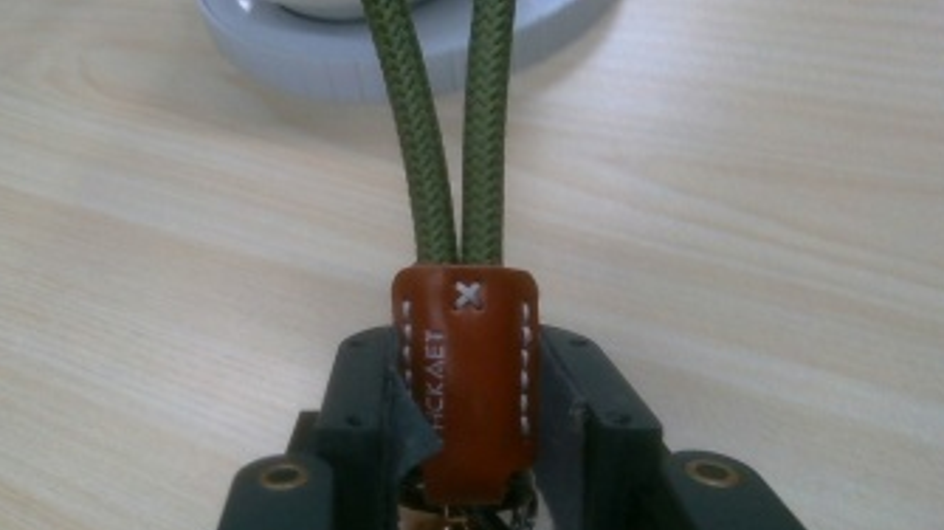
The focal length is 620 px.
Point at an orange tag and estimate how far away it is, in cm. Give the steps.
Pixel: (463, 305)
Opposite edges: (464, 266), (464, 503)
Size in pixels = 503 − 266 = 237 px
Real size ≈ 3.3 cm
Depth = focal length × real size / size in pixels = 620 × 3.3 / 237 = 8.6 cm
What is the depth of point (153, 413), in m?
0.15
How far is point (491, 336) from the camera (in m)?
0.08
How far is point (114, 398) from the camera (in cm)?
15.9
